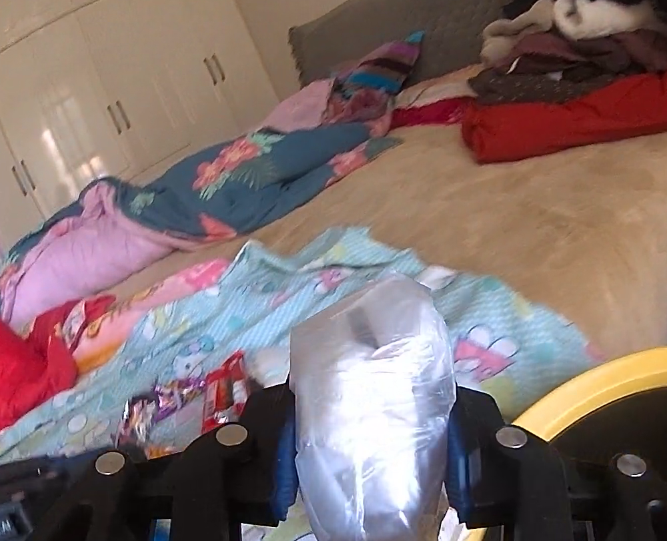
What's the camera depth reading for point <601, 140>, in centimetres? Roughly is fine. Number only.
57
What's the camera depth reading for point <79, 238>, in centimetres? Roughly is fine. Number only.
116
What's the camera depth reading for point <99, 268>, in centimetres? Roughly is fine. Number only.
115
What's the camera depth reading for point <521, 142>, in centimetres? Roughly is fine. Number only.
66
